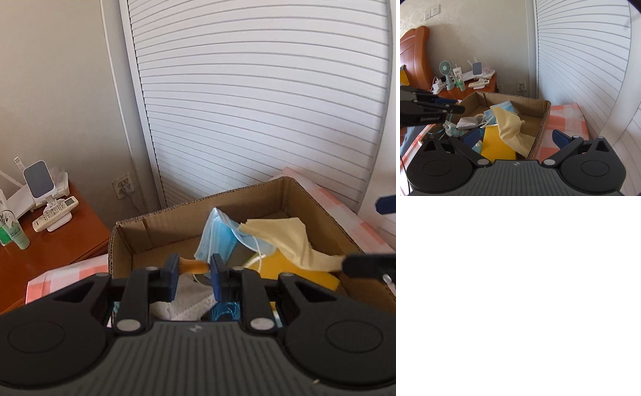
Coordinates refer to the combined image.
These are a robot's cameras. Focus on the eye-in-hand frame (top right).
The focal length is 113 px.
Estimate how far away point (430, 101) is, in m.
0.18
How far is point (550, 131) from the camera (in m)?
0.29
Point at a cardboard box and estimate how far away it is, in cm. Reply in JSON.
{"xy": [544, 119], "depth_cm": 23.1}
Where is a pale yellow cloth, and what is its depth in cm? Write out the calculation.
Location: (510, 123)
Endpoints: (502, 140), (520, 119)
Apparent size = sqrt((520 - 502)^2 + (140 - 119)^2) = 28 px
Physical size ≈ 5.4 cm
Depth = focal length * physical size / apparent size = 113 * 5.4 / 28 = 21.8 cm
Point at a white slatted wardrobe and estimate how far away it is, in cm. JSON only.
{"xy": [580, 60], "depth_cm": 30.6}
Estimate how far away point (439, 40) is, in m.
0.65
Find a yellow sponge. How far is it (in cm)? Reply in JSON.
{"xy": [496, 144], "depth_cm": 21.7}
